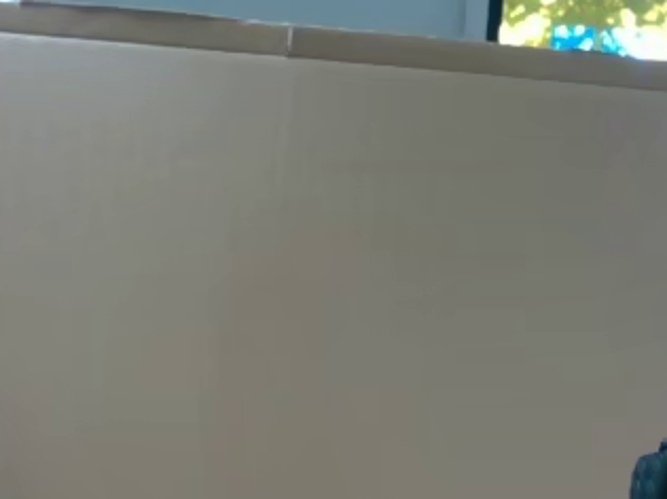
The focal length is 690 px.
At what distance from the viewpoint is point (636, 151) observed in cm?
68.9

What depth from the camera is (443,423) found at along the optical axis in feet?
2.414

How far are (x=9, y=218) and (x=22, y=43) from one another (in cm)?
18.0

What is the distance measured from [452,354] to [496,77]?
28.7 cm

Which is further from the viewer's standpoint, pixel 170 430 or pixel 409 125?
pixel 170 430

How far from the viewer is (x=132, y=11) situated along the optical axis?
2.227 feet

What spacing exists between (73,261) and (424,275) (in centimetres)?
36.6

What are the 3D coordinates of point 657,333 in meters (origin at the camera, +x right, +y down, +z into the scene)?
(0.336, 0.086, 0.716)

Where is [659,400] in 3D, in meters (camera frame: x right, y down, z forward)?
(0.342, 0.159, 0.727)

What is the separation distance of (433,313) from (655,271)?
231 millimetres

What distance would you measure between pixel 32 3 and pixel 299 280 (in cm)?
38.9

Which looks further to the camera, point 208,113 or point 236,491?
point 236,491

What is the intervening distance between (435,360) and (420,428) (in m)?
0.076

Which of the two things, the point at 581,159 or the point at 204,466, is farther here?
the point at 204,466

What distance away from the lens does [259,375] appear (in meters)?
0.730

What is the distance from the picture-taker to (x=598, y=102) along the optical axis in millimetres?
682

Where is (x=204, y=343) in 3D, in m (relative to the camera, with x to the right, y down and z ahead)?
(-0.136, 0.099, 0.726)

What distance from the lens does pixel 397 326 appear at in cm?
72.1

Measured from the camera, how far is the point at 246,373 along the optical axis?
0.730 m

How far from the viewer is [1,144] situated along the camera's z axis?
2.278 ft

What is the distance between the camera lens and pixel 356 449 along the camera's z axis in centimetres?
74.1
